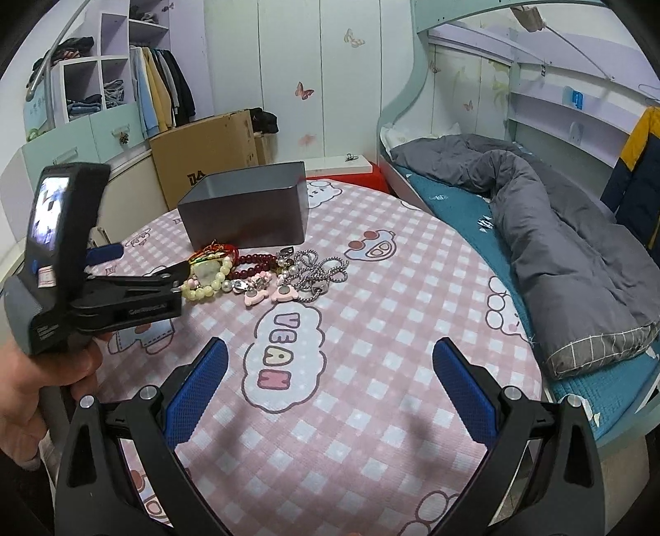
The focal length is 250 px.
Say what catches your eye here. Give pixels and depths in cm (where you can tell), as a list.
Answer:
- grey duvet (557, 231)
- pink checked cloth (371, 330): 18.8 cm

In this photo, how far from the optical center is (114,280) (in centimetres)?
12.9

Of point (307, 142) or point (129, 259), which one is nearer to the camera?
point (129, 259)

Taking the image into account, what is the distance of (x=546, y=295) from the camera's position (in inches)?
16.30

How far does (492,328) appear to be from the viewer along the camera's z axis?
175 millimetres

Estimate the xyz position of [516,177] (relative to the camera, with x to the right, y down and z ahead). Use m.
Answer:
(0.706, -0.345, 0.725)

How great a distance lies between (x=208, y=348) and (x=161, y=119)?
4.658ft

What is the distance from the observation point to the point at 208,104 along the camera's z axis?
127.3 centimetres

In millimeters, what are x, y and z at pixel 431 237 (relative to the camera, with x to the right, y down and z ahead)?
(120, -36, 280)

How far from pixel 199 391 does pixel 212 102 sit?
1811 mm

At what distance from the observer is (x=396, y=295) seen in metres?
0.21

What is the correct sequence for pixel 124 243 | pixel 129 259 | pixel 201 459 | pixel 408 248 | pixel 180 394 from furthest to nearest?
pixel 124 243 → pixel 129 259 → pixel 408 248 → pixel 201 459 → pixel 180 394

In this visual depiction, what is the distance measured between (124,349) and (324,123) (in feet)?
5.65

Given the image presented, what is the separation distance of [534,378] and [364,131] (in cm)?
178.0

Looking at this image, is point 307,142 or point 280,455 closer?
point 280,455

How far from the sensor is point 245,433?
12.8 centimetres

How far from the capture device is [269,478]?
10.5 cm

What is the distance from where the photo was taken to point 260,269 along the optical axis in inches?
9.65
